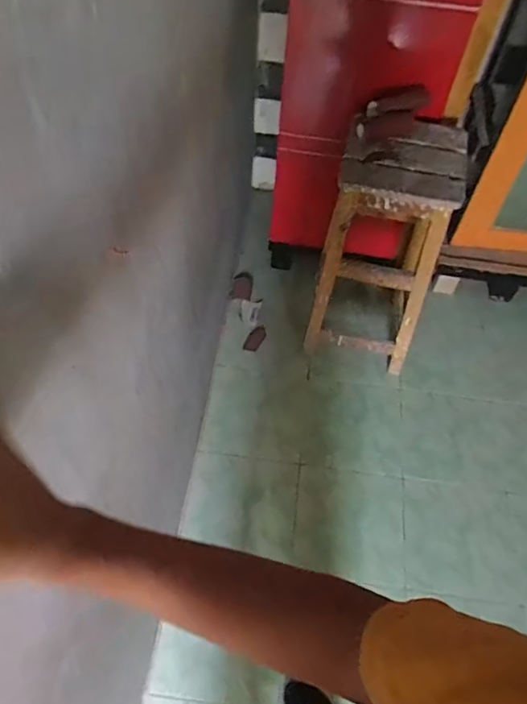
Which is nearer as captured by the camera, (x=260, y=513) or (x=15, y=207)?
(x=15, y=207)

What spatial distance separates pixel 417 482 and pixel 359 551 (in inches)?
9.80

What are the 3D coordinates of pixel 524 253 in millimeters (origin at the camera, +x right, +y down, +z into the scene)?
(952, -360, 1928)

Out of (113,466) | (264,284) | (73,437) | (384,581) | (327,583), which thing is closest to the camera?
(327,583)

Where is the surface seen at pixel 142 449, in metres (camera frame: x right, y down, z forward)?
(-0.209, 0.166, 0.922)

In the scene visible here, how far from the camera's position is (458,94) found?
1350 millimetres

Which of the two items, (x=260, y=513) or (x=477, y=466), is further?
(x=477, y=466)

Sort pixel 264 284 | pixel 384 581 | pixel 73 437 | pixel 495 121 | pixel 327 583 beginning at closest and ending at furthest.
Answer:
pixel 327 583, pixel 73 437, pixel 384 581, pixel 495 121, pixel 264 284

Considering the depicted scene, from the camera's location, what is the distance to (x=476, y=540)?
1.505 meters

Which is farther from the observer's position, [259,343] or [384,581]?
[259,343]

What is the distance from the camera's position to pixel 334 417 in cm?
162.1

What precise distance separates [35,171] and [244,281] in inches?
57.94

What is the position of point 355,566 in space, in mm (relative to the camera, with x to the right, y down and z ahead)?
(239, 557, 1396)

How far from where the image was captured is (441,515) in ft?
4.756

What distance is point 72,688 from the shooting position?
751mm

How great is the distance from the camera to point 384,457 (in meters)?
1.553

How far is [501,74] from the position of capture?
1.493 m

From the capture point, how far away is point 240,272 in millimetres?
1903

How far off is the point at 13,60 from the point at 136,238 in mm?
385

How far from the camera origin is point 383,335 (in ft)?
5.863

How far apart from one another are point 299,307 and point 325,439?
51.3 cm

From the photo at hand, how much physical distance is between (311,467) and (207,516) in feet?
1.052

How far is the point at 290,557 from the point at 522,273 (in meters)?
1.189
